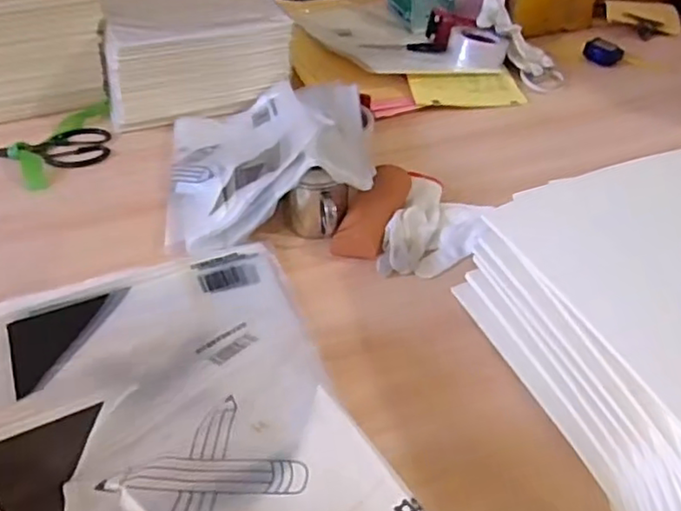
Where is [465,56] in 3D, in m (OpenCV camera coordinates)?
(0.220, -0.350, 1.117)

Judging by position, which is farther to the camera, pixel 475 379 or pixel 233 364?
pixel 475 379

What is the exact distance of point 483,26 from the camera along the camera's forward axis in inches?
44.37

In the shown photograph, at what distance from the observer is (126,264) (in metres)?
0.78

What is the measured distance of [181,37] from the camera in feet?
3.07

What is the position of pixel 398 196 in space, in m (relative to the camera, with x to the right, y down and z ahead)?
(0.076, -0.077, 0.836)

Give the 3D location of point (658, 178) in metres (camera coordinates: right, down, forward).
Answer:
(0.368, -0.089, 0.729)

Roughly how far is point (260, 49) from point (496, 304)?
550 millimetres

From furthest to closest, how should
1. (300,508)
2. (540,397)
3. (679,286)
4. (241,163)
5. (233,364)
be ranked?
(241,163) > (679,286) > (540,397) > (233,364) > (300,508)

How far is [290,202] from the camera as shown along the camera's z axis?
2.671 feet

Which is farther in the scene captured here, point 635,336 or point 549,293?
point 635,336

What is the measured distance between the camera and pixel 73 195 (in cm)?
87.0

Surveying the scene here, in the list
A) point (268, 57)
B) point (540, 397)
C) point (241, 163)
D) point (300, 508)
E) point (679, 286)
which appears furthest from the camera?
point (268, 57)

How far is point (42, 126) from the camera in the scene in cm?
103.4

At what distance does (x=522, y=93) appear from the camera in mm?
1126

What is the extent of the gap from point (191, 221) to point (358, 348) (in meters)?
0.28

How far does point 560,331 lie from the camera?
1.984ft

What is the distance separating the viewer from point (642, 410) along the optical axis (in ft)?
1.69

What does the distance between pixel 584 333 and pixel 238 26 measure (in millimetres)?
682

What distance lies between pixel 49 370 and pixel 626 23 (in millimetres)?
1242

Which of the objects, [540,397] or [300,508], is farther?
[540,397]

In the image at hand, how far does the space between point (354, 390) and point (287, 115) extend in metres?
0.44

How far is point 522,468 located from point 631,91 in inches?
31.23
